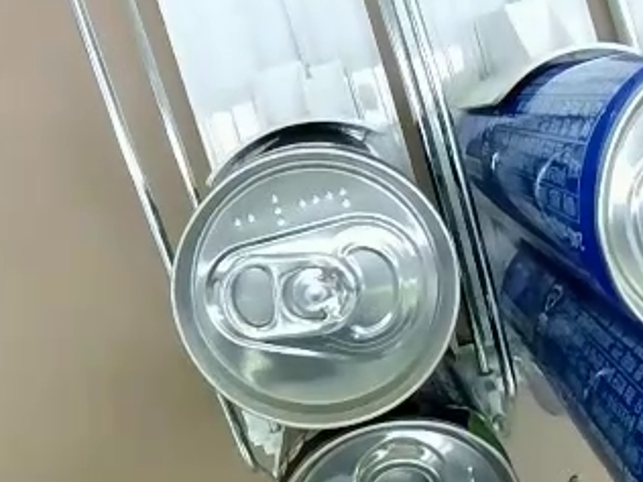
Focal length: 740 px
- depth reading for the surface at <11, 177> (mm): 252
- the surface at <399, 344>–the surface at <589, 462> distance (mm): 184
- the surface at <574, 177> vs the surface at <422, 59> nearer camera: surface at <574, 177>
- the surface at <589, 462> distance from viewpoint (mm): 274
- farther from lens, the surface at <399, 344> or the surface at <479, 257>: surface at <479, 257>
